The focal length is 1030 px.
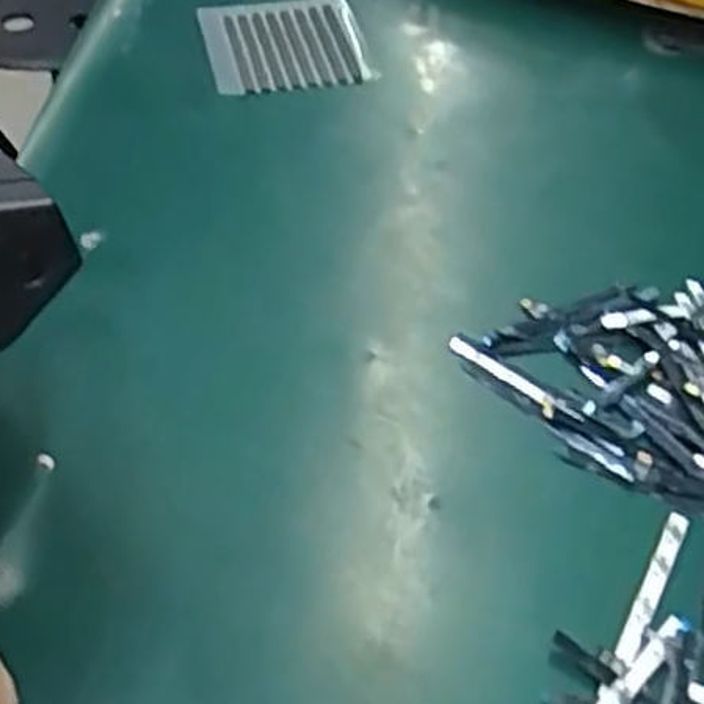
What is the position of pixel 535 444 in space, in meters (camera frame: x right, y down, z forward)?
(0.052, 0.026, 0.303)

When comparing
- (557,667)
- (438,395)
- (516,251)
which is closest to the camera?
(557,667)

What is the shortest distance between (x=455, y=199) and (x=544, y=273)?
0.162 feet

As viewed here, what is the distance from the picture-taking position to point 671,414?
0.311 m

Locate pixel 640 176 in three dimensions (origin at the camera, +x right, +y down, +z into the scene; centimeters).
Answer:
(10.8, -6.6, 39.0)

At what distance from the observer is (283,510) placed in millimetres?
285

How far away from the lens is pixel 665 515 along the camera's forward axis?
289mm

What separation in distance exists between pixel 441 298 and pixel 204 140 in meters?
0.126

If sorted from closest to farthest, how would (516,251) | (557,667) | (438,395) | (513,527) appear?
1. (557,667)
2. (513,527)
3. (438,395)
4. (516,251)

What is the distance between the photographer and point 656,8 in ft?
1.487

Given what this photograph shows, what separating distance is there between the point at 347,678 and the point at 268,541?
4.2cm

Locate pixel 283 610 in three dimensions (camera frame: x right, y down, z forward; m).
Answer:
(-0.018, 0.066, 0.267)

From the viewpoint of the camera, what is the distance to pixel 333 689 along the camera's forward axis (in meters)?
0.254

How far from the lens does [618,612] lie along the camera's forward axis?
266 mm

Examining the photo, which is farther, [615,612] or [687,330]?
[687,330]

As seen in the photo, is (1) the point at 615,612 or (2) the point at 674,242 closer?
(1) the point at 615,612

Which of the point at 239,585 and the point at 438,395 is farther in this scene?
the point at 438,395

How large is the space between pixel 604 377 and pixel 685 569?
0.220 ft

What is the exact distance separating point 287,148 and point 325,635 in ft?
0.677

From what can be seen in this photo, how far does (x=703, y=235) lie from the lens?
36.9 centimetres

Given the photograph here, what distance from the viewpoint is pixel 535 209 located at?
378mm

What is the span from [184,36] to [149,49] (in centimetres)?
1.9

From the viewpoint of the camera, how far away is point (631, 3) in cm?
45.6
